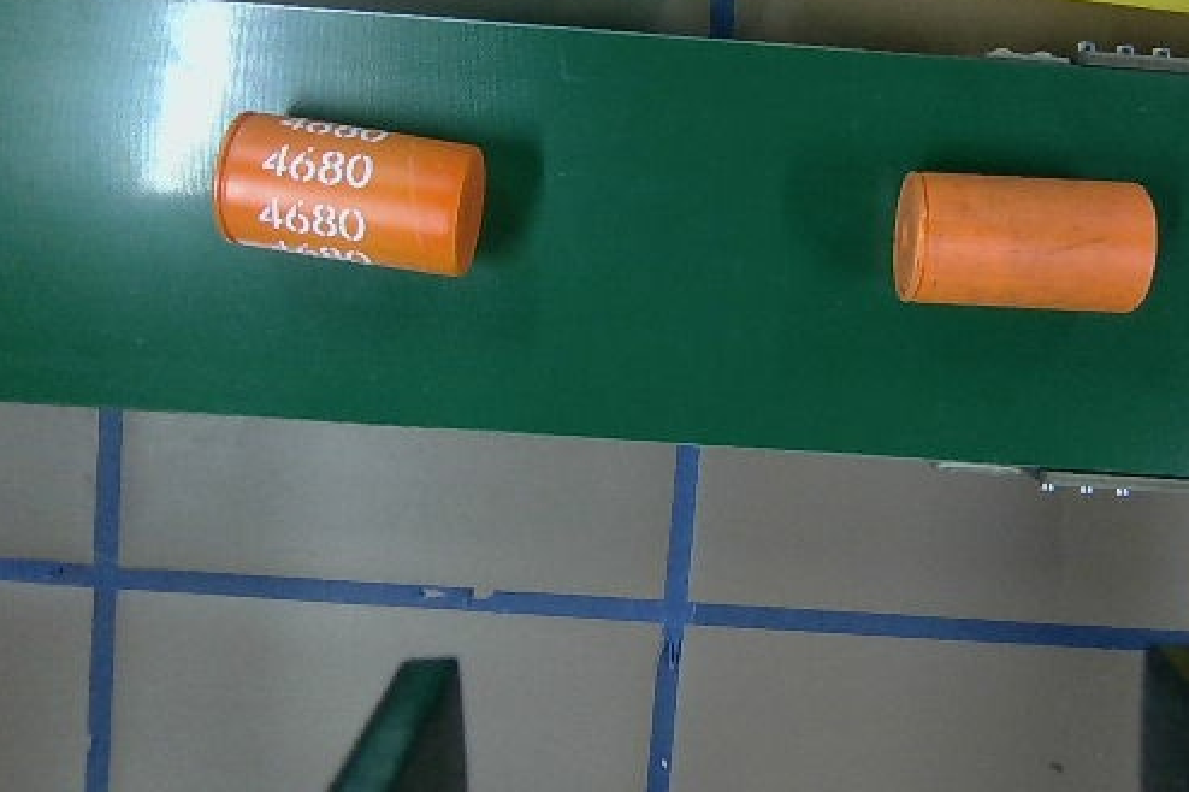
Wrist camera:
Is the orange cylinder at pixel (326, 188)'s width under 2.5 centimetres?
nope
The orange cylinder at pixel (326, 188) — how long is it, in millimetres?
Best guess, 89 millimetres.
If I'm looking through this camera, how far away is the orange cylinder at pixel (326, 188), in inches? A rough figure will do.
Approximately 15 inches.
